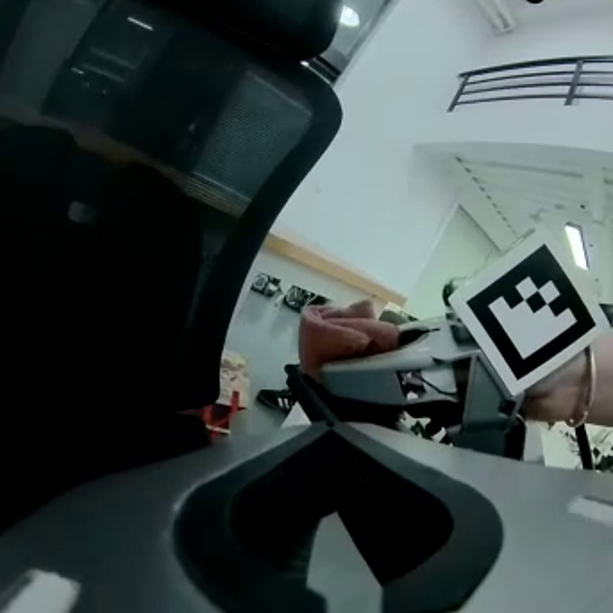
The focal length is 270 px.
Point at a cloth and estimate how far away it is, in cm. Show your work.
Position in the image: (333, 335)
Edge pixels: (299, 344), (397, 334)
Size in pixels = √((397 − 299)² + (344 − 334)²) = 99 px
Actual size ≈ 7.8 cm
Distance = focal length × actual size ÷ size in pixels = 270 × 7.8 ÷ 99 = 21.3 cm
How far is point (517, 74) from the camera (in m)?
2.148
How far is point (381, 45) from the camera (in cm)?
234.9
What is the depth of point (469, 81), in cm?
270.9
